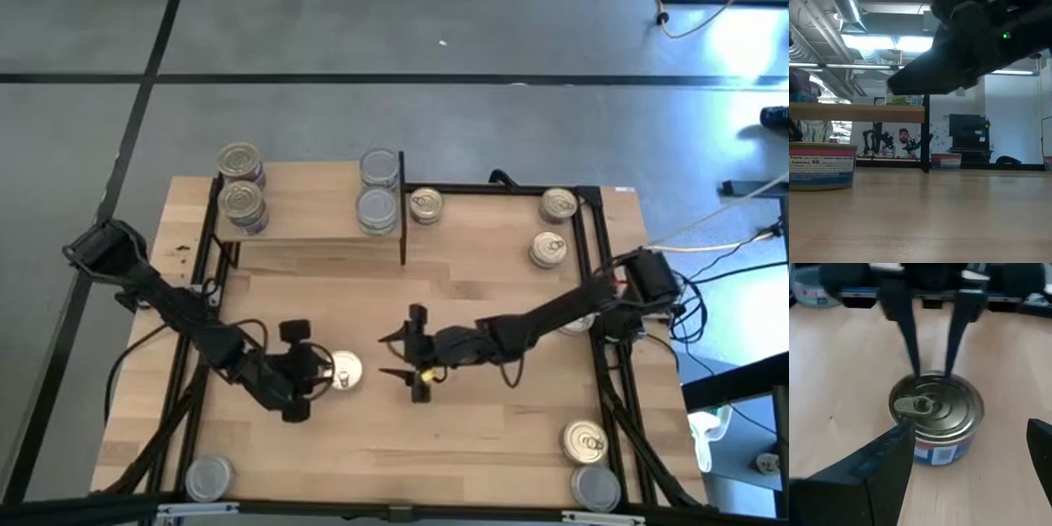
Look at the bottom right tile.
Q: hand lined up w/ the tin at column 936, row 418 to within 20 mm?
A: no
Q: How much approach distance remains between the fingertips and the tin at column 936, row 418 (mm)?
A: approximately 77 mm
